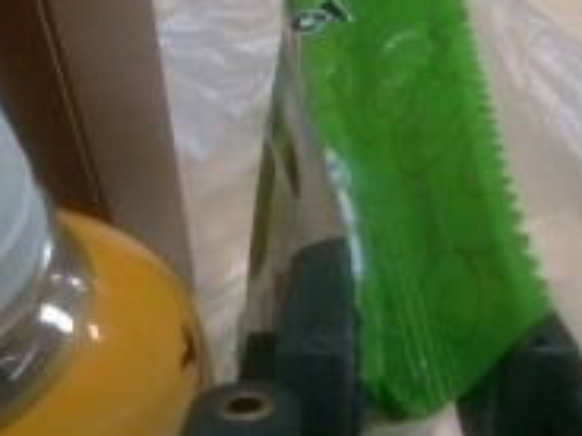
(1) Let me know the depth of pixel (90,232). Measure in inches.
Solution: 3.9 in
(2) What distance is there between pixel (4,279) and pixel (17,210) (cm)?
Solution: 0.7 cm
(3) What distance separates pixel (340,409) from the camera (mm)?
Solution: 73 mm
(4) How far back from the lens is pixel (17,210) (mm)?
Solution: 71 mm
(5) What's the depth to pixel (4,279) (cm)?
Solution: 7.0 cm
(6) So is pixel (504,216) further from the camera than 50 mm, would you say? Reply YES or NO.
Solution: YES
